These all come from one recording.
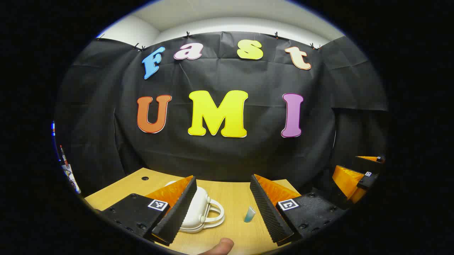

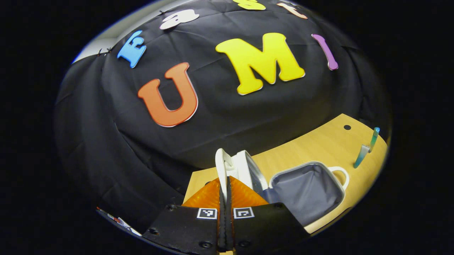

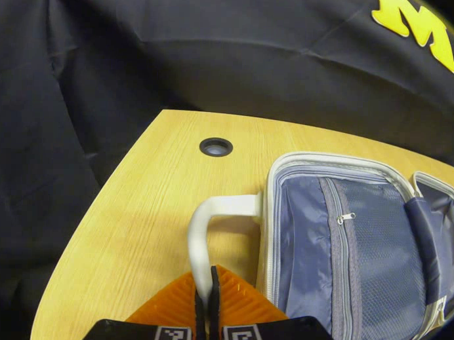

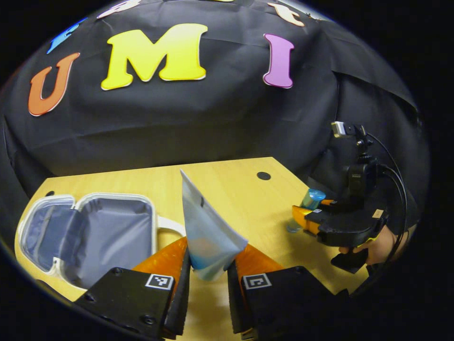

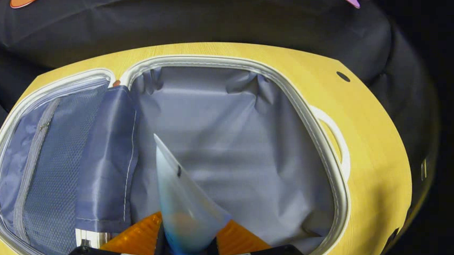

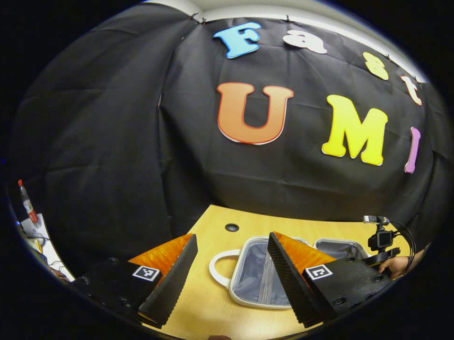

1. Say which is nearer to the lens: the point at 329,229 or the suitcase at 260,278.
The suitcase at 260,278
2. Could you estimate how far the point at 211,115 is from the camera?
57.8 cm
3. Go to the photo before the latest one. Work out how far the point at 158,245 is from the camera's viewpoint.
7.4 cm
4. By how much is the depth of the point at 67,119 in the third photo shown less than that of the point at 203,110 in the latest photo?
19.9 cm
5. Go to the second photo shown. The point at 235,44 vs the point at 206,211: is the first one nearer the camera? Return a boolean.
False
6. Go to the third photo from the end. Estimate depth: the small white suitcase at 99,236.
21.7 cm
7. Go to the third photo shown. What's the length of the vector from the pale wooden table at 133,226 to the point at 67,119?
39.4 cm
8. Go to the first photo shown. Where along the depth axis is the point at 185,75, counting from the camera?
63.9 cm
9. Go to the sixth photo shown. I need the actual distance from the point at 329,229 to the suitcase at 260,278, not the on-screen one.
43.4 cm
